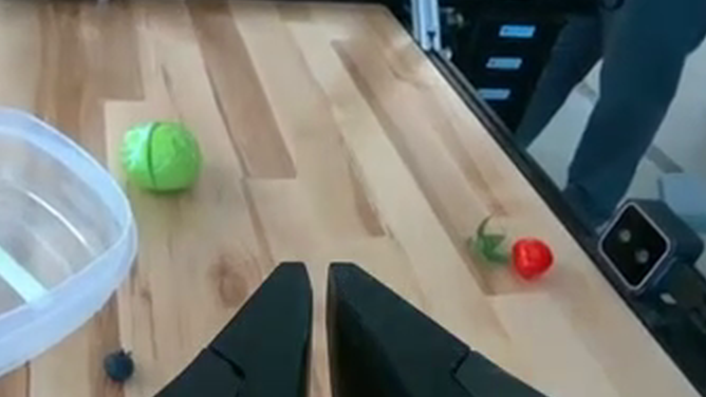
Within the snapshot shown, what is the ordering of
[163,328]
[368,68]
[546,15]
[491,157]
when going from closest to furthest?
1. [163,328]
2. [491,157]
3. [368,68]
4. [546,15]

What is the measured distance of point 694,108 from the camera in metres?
2.660

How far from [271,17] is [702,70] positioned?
2.732 meters

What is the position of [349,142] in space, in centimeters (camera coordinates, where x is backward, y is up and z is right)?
(-54.2, 4.4, -0.4)

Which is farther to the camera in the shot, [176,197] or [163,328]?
[176,197]

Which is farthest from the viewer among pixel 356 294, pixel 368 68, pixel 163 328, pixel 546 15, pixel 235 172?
pixel 546 15

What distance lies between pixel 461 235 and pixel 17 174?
29.7 centimetres

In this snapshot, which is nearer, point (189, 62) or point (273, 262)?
point (273, 262)

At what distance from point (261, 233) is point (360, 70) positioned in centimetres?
25.7

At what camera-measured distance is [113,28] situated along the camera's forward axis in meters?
0.611

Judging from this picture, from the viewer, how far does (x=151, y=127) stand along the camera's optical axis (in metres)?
0.434

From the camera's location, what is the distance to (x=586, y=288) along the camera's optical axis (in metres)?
0.464

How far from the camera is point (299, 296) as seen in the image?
0.092 m

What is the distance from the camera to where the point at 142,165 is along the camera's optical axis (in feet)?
1.402

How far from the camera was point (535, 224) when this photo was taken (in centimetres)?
50.6

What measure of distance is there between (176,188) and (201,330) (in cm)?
11.4

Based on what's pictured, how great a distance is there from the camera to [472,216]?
19.67 inches

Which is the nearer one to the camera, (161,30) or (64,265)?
(64,265)

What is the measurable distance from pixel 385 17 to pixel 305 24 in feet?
0.322

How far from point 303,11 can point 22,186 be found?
396 mm

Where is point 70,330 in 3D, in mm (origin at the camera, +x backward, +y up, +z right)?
(-326, -66, -140)

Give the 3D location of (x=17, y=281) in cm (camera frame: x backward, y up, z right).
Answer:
(-35.8, -4.6, -18.4)

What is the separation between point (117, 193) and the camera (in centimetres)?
35.3
